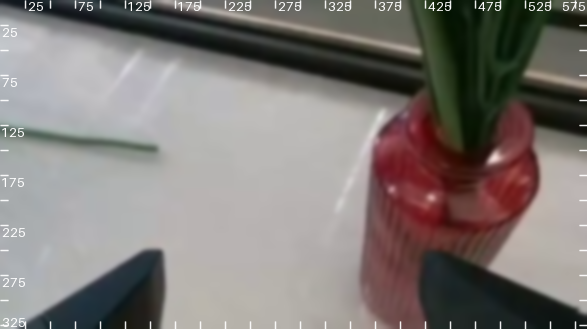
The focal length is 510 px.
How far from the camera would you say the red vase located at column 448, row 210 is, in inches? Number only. 6.0
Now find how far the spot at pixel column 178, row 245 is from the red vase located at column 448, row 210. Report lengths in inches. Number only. 6.7
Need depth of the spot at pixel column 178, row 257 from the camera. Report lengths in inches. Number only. 10.8
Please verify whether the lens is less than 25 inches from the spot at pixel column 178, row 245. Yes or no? yes
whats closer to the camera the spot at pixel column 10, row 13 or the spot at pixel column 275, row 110 spot at pixel column 275, row 110
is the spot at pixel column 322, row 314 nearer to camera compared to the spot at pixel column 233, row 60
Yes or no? yes
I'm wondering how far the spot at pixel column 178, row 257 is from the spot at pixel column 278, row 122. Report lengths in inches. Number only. 4.1
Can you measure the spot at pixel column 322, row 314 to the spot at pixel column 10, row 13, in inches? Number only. 13.8
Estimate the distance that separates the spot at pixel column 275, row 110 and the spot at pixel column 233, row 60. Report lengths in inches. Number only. 2.2
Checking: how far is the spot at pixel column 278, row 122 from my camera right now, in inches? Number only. 12.5
